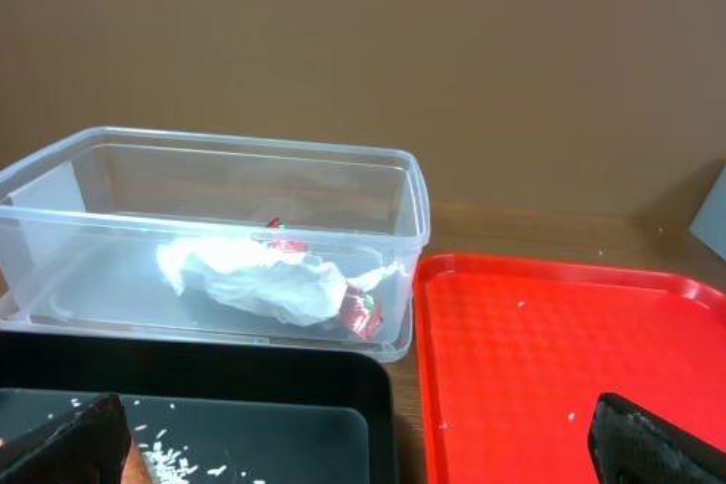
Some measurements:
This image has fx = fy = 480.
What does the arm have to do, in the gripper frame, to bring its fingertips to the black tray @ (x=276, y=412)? 5.5 centimeters left, 15.4 centimeters down, 15.6 centimeters forward.
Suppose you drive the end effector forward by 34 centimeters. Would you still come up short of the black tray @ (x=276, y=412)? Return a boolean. False
